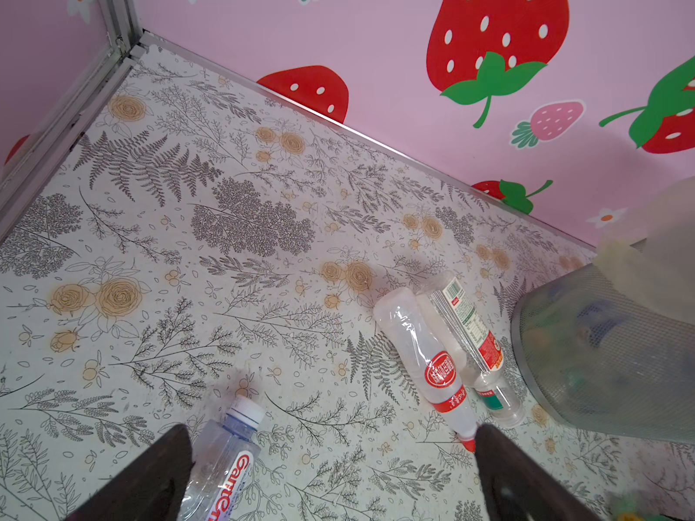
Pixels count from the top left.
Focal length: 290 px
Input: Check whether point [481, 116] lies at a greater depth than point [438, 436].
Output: Yes.
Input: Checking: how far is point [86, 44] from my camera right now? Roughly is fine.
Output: Approx. 396 millimetres.
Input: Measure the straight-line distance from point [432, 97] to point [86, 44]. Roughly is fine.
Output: Approx. 500 millimetres.
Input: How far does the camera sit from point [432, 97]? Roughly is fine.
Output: Approx. 482 millimetres.
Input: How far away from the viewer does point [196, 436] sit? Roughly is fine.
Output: Approx. 272 millimetres.
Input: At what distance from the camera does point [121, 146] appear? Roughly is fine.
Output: Approx. 353 millimetres.
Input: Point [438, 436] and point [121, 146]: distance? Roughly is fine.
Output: Approx. 521 millimetres.
